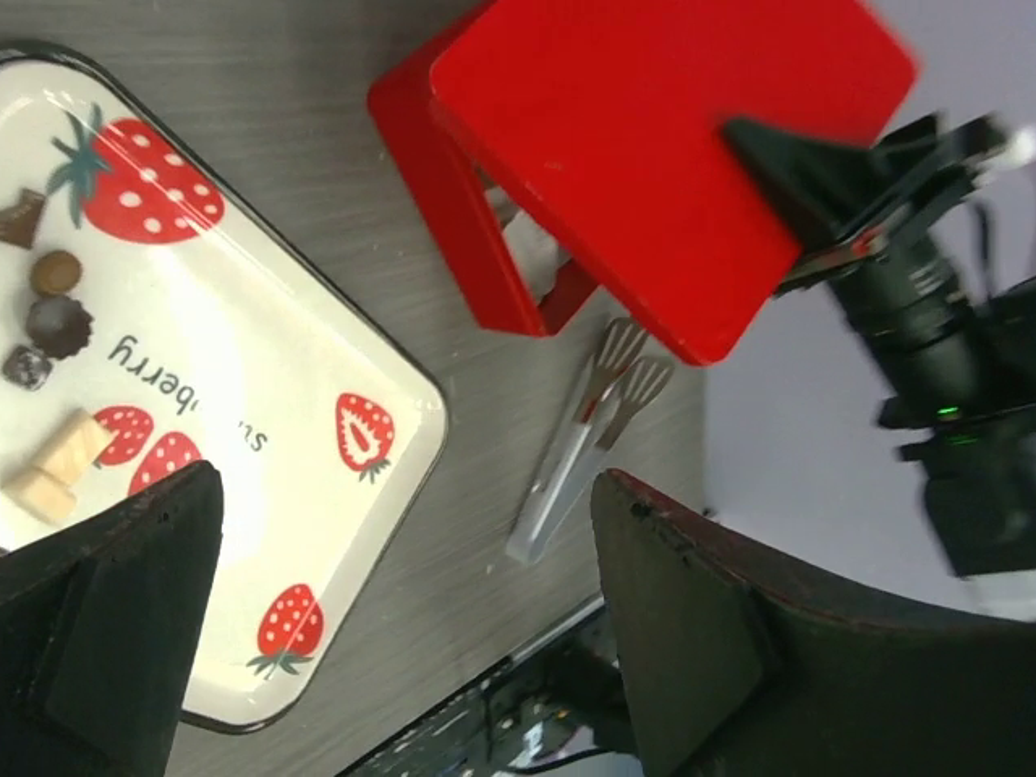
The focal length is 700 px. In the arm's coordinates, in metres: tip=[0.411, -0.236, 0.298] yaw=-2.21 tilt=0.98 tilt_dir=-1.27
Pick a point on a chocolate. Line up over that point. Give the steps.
Chocolate: at (55, 319)
Going straight down, the gripper lands at: (60, 372)
Error right in the picture ≈ -0.005 m
Error up in the picture ≈ 0.027 m
Picture right, in the arm's axes = (cos(yaw), sin(yaw)) = (cos(-2.21), sin(-2.21)) = (-0.597, -0.803)
Picture up, in the arm's axes = (-sin(yaw), cos(yaw)) = (0.803, -0.597)
Move = error right × picture right + error up × picture up = -0.005 × (-0.597, -0.803) + 0.027 × (0.803, -0.597) = (0.025, -0.012) m
Target = tip + move = (0.411, -0.236) + (0.025, -0.012) = (0.436, -0.248) m
Distance to move = √(0.025² + (-0.012)²) = 0.028 m
Lined up before the move (within 0.02 m)? 0.028 ≥ 0.02, so no
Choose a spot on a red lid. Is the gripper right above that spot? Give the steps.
Red lid: at (590, 89)
Going straight down, the gripper lands at: (60, 372)
Error right in the picture ≈ 0.199 m
Error up in the picture ≈ 0.136 m
Picture right, in the arm's axes = (cos(yaw), sin(yaw)) = (cos(-2.21), sin(-2.21)) = (-0.597, -0.803)
Picture up, in the arm's axes = (-sin(yaw), cos(yaw)) = (0.803, -0.597)
Move = error right × picture right + error up × picture up = 0.199 × (-0.597, -0.803) + 0.136 × (0.803, -0.597) = (-0.010, -0.241) m
Target = tip + move = (0.411, -0.236) + (-0.010, -0.241) = (0.401, -0.477) m
Distance to move = √((-0.010)² + (-0.241)²) = 0.241 m
Lined up (within 0.02 m)? 0.241 ≥ 0.02, so no
